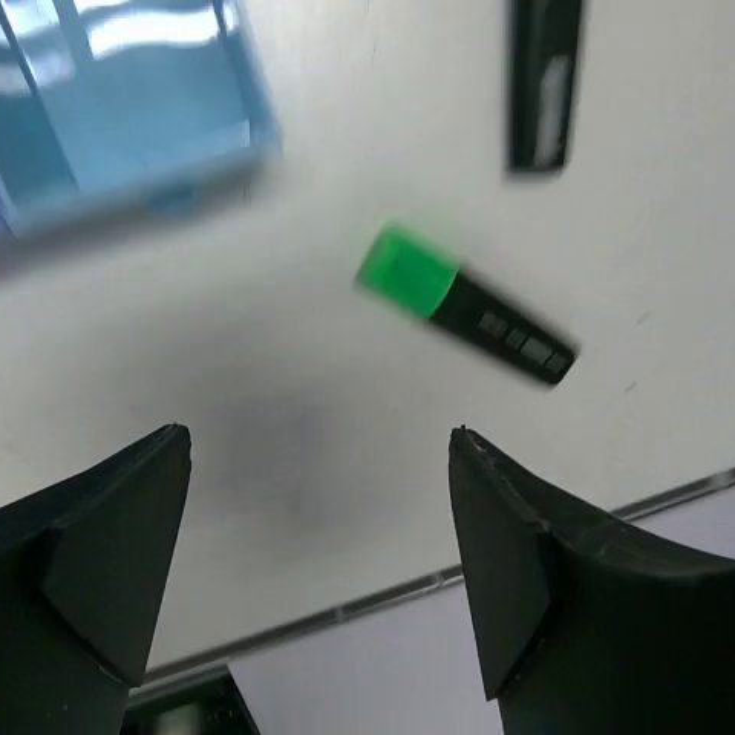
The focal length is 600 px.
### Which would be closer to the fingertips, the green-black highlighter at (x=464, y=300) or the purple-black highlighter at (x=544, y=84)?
the green-black highlighter

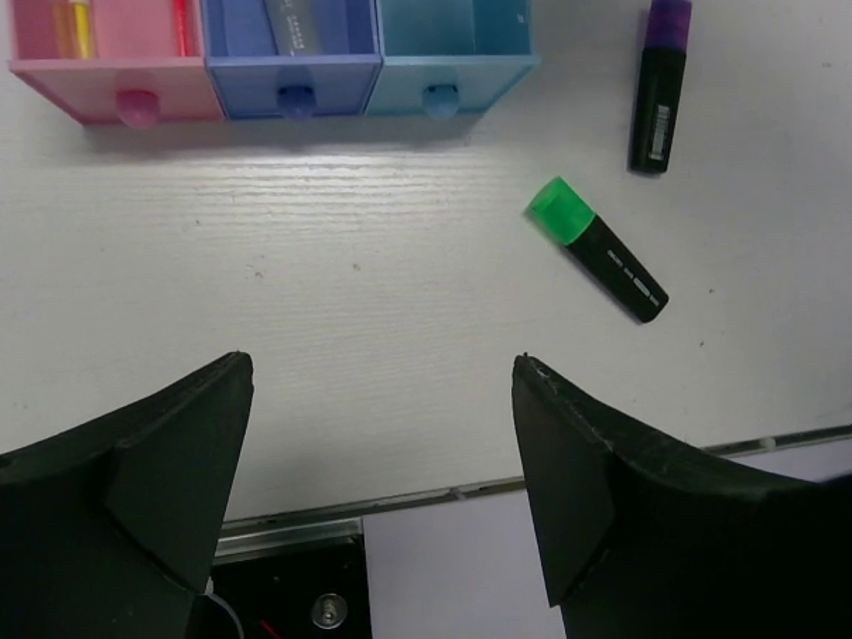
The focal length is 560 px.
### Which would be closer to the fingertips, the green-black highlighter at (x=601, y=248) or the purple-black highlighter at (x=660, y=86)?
the green-black highlighter

